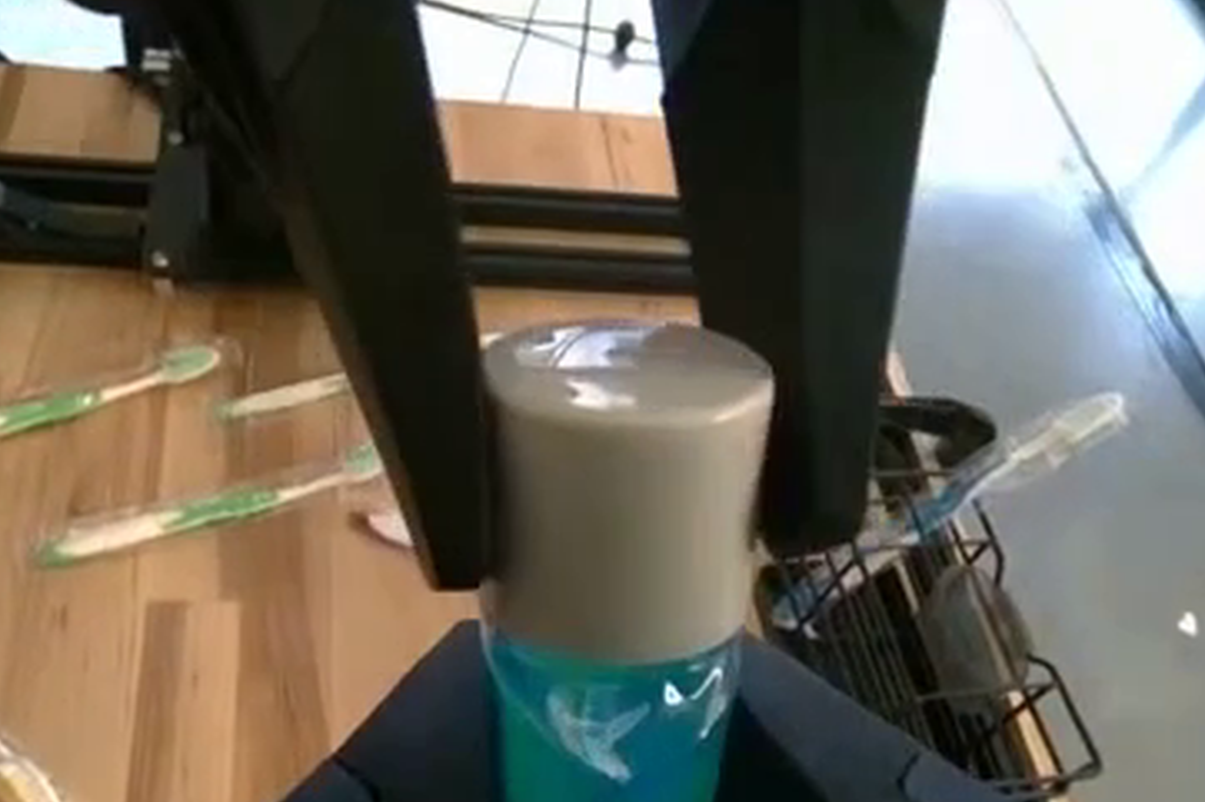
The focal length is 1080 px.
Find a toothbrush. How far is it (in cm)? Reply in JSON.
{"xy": [188, 361], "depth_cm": 60.3}
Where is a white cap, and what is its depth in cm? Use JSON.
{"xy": [630, 401], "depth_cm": 7.5}
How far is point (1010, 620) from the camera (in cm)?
48.7
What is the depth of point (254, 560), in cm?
54.4
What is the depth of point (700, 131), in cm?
10.3
